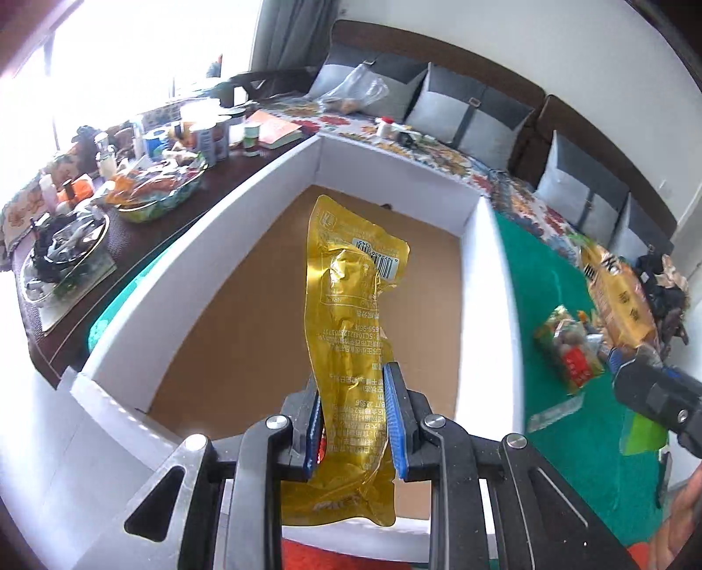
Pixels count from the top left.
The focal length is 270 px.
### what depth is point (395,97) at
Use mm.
approximately 1027 millimeters

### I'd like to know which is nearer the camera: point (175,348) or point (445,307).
point (175,348)

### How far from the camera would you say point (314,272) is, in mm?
approximately 127 millimeters

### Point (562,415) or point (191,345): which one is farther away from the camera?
point (562,415)

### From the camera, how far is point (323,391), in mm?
approximately 100 millimeters

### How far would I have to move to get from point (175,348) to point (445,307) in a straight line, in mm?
approximately 319 millimeters

